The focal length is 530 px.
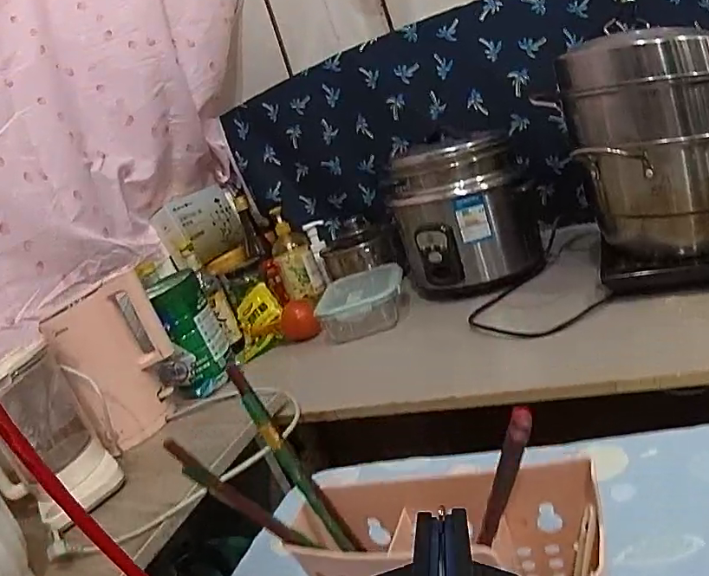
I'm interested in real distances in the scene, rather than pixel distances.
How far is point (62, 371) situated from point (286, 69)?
93.0 centimetres

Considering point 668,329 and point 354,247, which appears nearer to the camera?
point 668,329

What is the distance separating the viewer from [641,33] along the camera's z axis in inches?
22.91

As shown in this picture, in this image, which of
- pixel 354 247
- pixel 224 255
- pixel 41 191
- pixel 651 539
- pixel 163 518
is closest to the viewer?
pixel 651 539

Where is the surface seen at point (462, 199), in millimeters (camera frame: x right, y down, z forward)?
(166, -143, 838)

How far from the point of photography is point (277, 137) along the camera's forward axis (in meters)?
1.277

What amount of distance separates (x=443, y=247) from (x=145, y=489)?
577 mm

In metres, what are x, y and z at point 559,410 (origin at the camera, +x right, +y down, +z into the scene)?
(0.237, 0.139, 0.580)

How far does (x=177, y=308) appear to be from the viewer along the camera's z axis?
878 millimetres

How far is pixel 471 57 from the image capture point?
1006 mm

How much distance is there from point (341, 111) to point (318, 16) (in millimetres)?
290

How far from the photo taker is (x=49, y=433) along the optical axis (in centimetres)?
77.8

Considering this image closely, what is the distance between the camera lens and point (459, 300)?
0.905m

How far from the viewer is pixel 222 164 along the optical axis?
1.339 m

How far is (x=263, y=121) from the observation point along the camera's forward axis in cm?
126.9

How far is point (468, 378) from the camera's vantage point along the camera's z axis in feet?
2.098

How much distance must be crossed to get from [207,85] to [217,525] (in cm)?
99.0

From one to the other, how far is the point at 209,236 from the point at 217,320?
35.3cm

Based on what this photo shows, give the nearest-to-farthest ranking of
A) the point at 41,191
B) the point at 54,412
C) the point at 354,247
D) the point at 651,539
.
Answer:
the point at 651,539
the point at 54,412
the point at 41,191
the point at 354,247

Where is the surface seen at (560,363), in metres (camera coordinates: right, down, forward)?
(0.241, 0.085, 0.595)

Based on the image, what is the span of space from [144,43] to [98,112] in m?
0.182

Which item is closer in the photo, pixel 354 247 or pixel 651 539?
pixel 651 539

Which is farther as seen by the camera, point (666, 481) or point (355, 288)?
point (355, 288)
